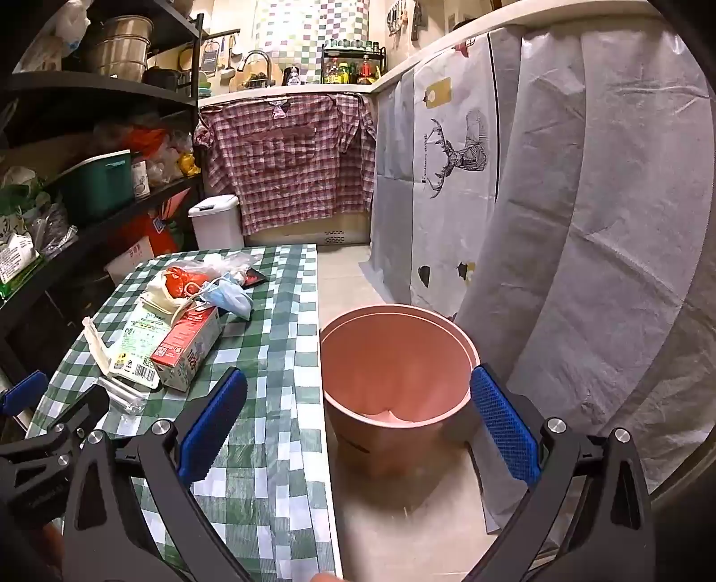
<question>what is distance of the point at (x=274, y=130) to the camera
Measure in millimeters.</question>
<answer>~1027 millimeters</answer>
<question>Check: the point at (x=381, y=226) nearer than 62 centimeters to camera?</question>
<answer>No</answer>
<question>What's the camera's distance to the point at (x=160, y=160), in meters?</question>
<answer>~0.806 meters</answer>
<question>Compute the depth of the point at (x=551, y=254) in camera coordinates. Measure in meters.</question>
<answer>~0.295 meters</answer>
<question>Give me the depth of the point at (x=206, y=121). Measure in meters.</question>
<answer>~0.927 meters</answer>
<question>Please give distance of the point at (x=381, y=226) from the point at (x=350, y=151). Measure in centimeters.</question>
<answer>~41.3 centimeters</answer>
